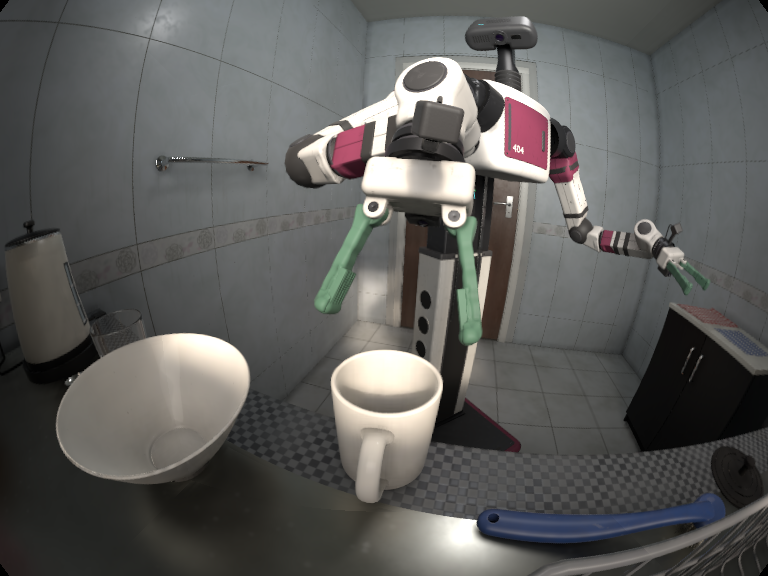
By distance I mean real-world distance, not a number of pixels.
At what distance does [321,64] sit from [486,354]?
2107 millimetres

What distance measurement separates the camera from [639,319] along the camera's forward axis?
5.138 ft

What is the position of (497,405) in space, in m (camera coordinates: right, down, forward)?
(0.613, 0.635, 1.367)

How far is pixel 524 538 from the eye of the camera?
0.426ft

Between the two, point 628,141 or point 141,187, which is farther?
point 628,141

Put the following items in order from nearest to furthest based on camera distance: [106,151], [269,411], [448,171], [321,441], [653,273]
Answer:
[448,171] < [321,441] < [269,411] < [106,151] < [653,273]

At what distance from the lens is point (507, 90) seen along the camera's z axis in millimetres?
456

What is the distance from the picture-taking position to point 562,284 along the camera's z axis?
1.779m

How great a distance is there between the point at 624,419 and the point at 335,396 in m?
1.796

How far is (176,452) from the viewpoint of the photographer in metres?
0.184

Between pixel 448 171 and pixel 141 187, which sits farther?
pixel 141 187

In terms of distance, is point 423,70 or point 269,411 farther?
point 269,411

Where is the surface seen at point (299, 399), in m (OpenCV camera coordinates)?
(-0.447, 0.590, 1.385)

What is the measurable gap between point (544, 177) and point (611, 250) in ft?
1.107

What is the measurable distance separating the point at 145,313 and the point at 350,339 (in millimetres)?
1528

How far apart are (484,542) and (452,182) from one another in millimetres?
269

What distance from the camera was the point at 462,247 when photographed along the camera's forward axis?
20.0 centimetres

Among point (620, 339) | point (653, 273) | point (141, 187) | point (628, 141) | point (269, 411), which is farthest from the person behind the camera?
point (620, 339)

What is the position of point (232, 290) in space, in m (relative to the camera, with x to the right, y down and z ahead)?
(-0.568, 0.009, 0.965)

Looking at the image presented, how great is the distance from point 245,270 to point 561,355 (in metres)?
2.118

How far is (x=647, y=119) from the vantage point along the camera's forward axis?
117.5 cm

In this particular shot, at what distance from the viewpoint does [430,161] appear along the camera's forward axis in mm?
199

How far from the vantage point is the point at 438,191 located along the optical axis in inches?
7.68
